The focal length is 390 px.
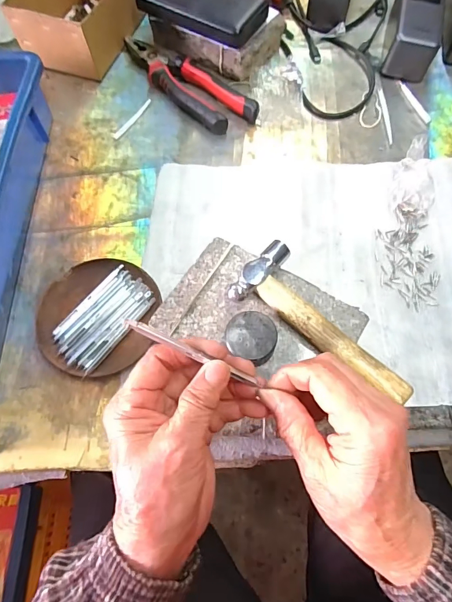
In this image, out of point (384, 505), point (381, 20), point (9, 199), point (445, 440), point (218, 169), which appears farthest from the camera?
point (381, 20)

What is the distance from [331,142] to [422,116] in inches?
4.52

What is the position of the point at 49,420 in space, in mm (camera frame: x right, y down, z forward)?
(-156, 106, 349)

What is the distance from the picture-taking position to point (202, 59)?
0.506 metres

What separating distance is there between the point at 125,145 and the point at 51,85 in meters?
0.151

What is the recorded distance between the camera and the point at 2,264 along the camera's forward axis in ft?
1.211

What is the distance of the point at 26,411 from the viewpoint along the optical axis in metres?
0.353

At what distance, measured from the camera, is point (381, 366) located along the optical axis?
283 millimetres

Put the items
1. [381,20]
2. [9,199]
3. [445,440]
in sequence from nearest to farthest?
1. [445,440]
2. [9,199]
3. [381,20]

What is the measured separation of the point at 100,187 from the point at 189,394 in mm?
307

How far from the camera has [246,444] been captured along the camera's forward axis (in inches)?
13.39

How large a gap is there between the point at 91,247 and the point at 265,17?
0.348 m

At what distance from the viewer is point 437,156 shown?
0.454 metres

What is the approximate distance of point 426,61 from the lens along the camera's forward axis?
0.474 meters

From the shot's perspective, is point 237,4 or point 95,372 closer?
point 95,372

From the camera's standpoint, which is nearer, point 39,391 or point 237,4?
point 39,391

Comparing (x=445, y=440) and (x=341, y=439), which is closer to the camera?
(x=341, y=439)

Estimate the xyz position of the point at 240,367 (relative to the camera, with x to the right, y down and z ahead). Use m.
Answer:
(0.009, 0.041, 0.247)

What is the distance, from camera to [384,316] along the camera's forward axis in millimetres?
379

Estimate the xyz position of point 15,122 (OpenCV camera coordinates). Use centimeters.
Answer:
(-20.5, -17.4, 38.5)

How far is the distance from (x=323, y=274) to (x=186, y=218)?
154 mm

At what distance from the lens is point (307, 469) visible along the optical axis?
0.220m

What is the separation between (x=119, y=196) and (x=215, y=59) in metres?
0.221
